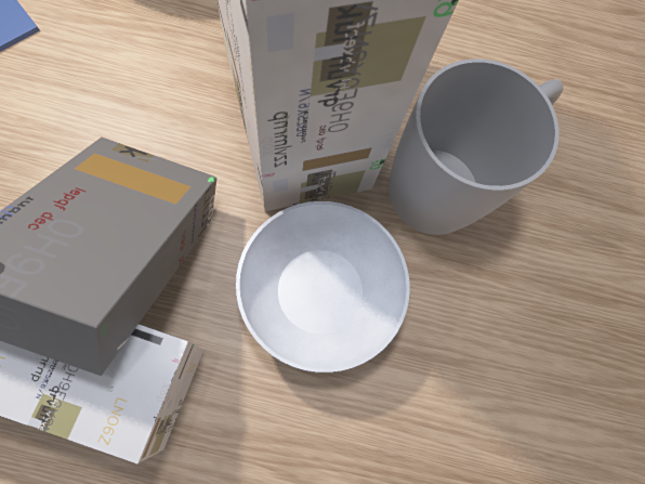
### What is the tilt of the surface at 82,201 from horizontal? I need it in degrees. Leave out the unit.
34

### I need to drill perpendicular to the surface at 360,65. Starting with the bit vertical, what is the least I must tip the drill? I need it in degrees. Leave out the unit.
90

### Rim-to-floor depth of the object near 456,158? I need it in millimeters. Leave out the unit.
91

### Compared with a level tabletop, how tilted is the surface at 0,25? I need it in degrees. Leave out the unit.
0

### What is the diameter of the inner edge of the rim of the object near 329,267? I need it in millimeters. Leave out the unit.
101

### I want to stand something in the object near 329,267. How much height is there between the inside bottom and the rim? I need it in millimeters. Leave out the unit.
27

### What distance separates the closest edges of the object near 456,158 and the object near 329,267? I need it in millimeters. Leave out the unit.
22

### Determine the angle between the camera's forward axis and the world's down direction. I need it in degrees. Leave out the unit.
18

